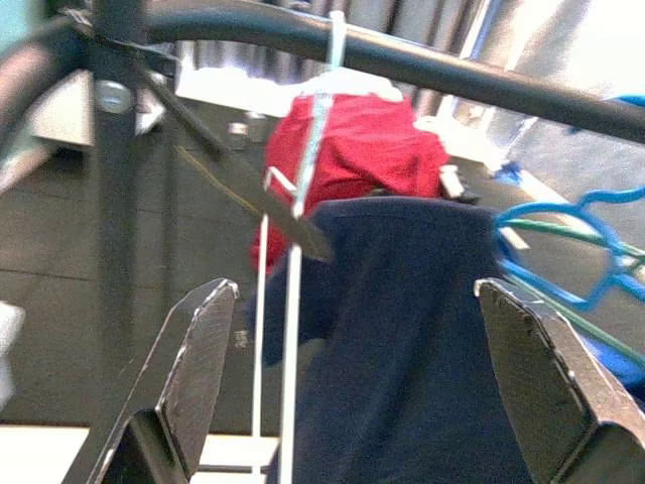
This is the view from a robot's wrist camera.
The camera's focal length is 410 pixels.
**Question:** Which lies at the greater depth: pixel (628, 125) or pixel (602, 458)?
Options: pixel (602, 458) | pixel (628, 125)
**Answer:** pixel (628, 125)

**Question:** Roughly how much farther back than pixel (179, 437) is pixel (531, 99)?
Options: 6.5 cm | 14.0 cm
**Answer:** 14.0 cm

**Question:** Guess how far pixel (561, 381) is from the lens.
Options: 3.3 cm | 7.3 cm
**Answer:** 7.3 cm

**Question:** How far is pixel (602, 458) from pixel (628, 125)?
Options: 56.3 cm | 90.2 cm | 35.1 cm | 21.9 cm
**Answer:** 21.9 cm

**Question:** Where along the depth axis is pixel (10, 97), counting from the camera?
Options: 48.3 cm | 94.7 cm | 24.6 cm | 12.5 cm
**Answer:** 12.5 cm

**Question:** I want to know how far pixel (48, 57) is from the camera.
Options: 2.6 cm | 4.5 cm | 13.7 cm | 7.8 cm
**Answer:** 13.7 cm

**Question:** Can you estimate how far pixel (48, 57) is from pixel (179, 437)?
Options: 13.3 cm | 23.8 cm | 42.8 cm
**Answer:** 13.3 cm

